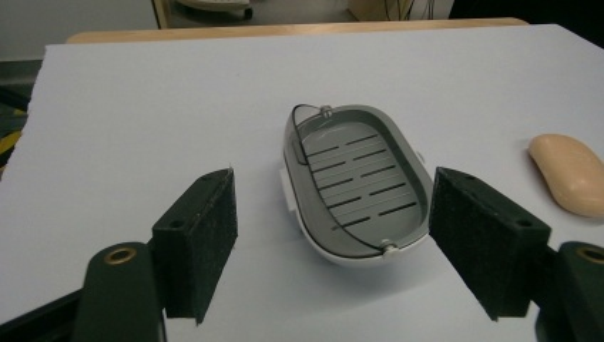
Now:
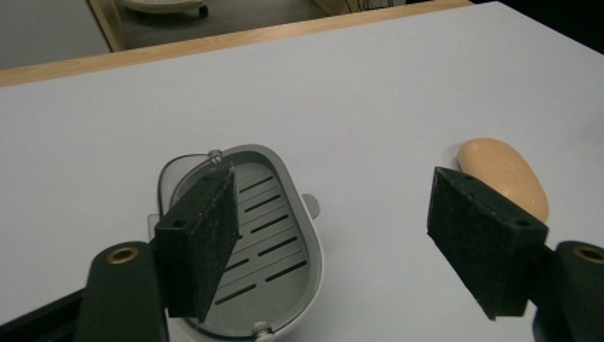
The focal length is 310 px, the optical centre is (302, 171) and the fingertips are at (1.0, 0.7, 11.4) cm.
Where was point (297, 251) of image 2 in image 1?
[406, 194]
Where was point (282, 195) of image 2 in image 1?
[388, 149]
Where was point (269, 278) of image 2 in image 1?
[382, 213]
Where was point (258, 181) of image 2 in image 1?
[363, 137]
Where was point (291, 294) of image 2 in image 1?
[404, 226]
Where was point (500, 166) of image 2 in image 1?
[574, 158]
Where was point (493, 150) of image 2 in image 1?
[565, 144]
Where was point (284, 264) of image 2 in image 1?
[395, 203]
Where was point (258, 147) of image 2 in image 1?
[364, 107]
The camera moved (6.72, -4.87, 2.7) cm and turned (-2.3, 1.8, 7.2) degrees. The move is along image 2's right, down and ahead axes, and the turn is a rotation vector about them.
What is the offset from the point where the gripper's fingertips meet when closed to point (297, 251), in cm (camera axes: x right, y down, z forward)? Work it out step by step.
Same point in image 1: (406, 194)
Lens distortion: small
With the camera's turn undone = (406, 194) rotated by (2.3, -1.8, -7.2) degrees = (396, 169)
Disparity in x = 396 - 297 = 99 px
Pixels from centre = 396 - 302 = 94 px
Depth = (focal length · move right - pixels from centre · move ahead) / disparity = (310 · 6.72 - 94 · 2.7) / 99 = (2083.2 - 253.8) / 99 = 1829.4 / 99 = 18.5 cm
Right of the camera = (x - centre x) · depth / focal length = (297 - 302) · 18.5 / 310 = -0.3 cm
Down from the camera = (y - centre y) · depth / focal length = (251 - 171) · 18.5 / 310 = 4.8 cm
From the fingertips = (right, down, depth) - fingertips = (-0.3, 4.8, 18.5) - (1.0, 0.7, 11.4) = (-1.3, 4.1, 7.1) cm
Is that point where the fingertips would close? no
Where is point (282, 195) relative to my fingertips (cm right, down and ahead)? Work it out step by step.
Same point in image 1: (388, 149)
Lens distortion: small
With the camera's turn undone = (388, 149) rotated by (2.3, -1.8, -7.2) degrees = (374, 127)
Disparity in x = 374 - 282 = 92 px
Pixels from centre = 374 - 302 = 72 px
Depth = (focal length · move right - pixels from centre · move ahead) / disparity = (310 · 6.72 - 72 · 2.7) / 92 = (2083.2 - 194.4) / 92 = 1888.8 / 92 = 20.5 cm
Right of the camera = (x - centre x) · depth / focal length = (282 - 302) · 20.5 / 310 = -1.3 cm
Down from the camera = (y - centre y) · depth / focal length = (195 - 171) · 20.5 / 310 = 1.6 cm
From the fingertips = (right, down, depth) - fingertips = (-1.3, 1.6, 20.5) - (1.0, 0.7, 11.4) = (-2.3, 0.9, 9.1) cm
Is that point where the fingertips would close? no
